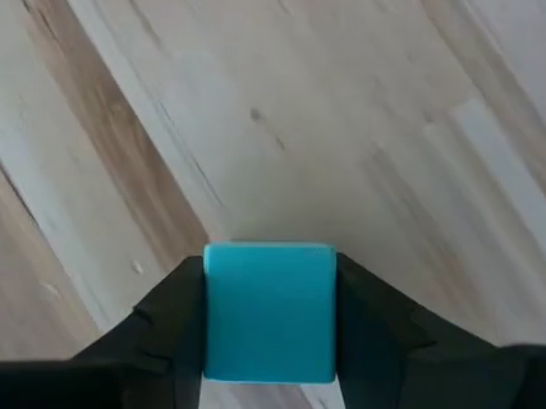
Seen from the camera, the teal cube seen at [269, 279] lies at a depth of 9.2 cm.
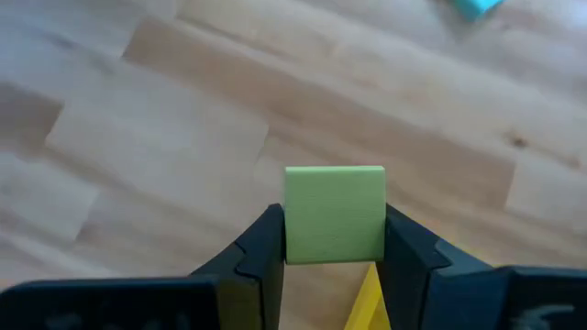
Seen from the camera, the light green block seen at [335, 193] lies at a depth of 9.2 cm.
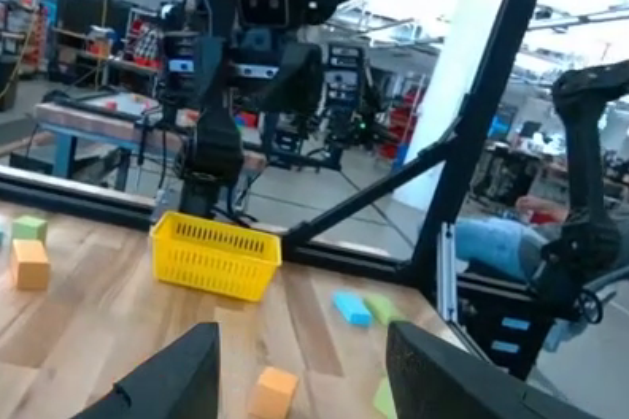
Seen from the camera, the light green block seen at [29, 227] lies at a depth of 58.8 cm.
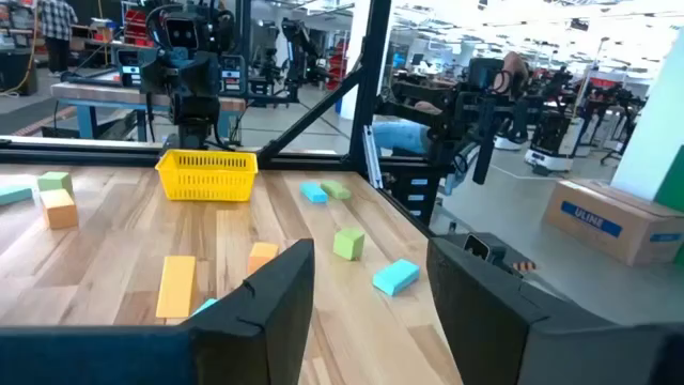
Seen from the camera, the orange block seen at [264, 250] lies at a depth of 39.8 cm.
